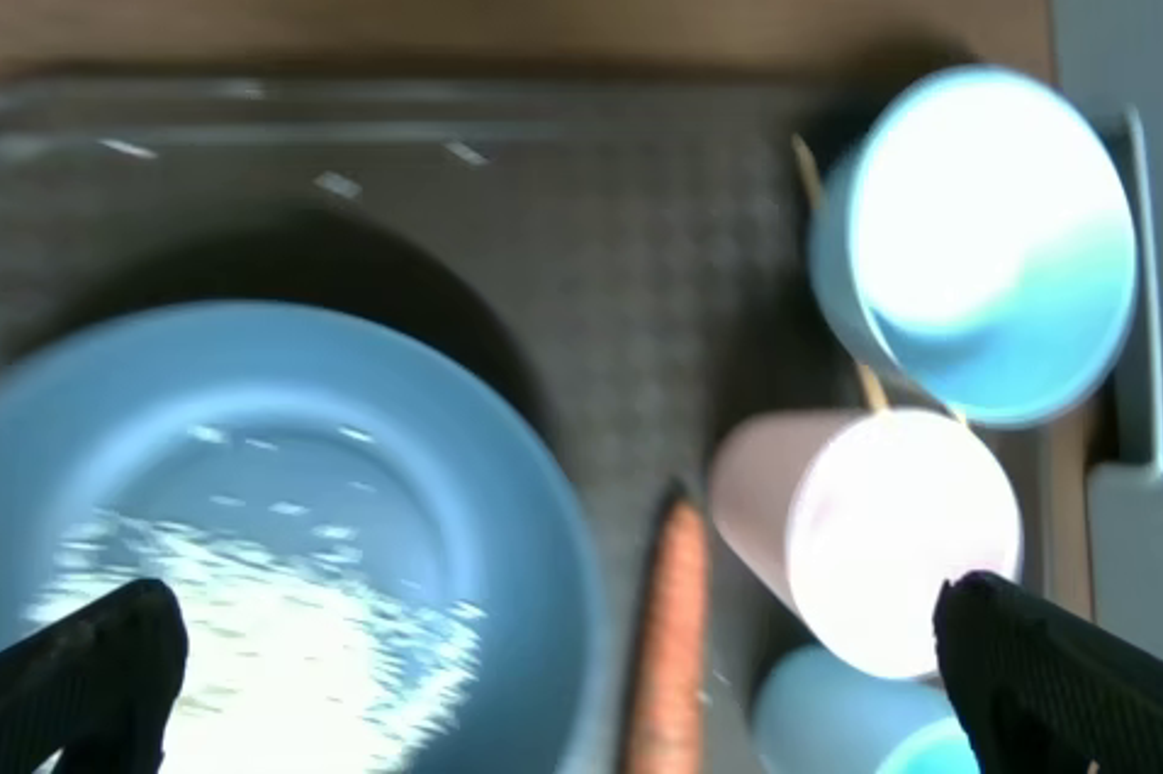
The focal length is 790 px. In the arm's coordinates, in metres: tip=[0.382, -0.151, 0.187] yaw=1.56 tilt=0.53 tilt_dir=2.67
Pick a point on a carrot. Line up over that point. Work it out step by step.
Carrot: pixel (667, 709)
Spot straight below the gripper: (426, 443)
Gap right in the image ≈ 0.084 m
Gap up in the image ≈ -0.095 m
Image right, in the arm's axes = (cos(yaw), sin(yaw)) = (cos(1.56), sin(1.56)) = (0.011, 1.000)
Image up, in the arm's axes = (-sin(yaw), cos(yaw)) = (-1.000, 0.011)
Move = gap right × image right + gap up × image up = 0.084 × (0.011, 1.000) + (-0.095) × (-1.000, 0.011) = (0.096, 0.083) m
Target = tip + move = (0.382, -0.151) + (0.096, 0.083) = (0.478, -0.068) m
Distance to move = √(0.096² + 0.083²) = 0.127 m
Lined up already (within 0.02 m)? 0.127 ≥ 0.02, so no
